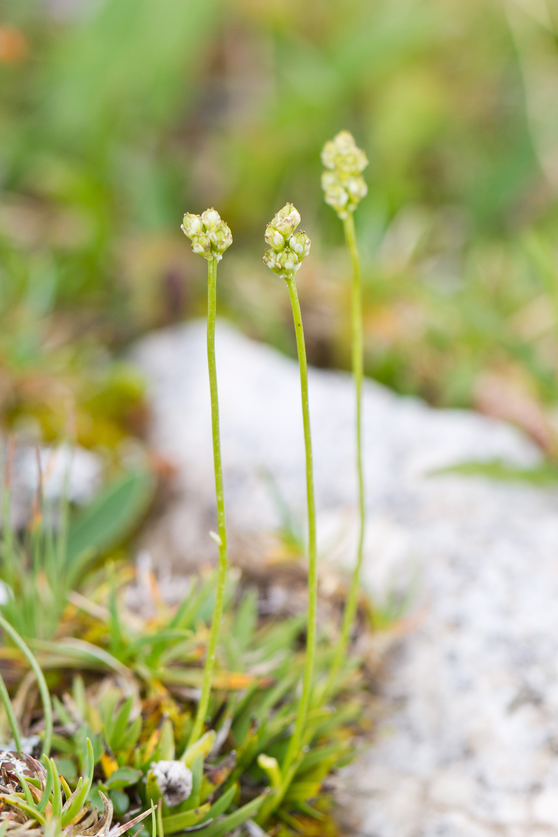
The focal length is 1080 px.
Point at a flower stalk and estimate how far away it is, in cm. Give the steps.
Position in the image: (287, 270)
Edges: (266, 819), (287, 203)
Size in pixels = √((287 − 266)² + (819 − 203)²) = 616 px
Physical size ≈ 7.8 cm
Depth = focal length × physical size / size in pixels = 1080 × 7.8 / 616 = 13.7 cm
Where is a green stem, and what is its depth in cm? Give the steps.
Position in the image: (310, 546)
Edges: (285, 788), (294, 282)
Size in pixels = √((294 − 285)² + (788 − 282)²) = 506 px
Physical size ≈ 7.3 cm
Depth = focal length × physical size / size in pixels = 1080 × 7.3 / 506 = 15.6 cm
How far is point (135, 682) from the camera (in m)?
0.18
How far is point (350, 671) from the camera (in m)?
0.19
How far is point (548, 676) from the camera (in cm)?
19.4
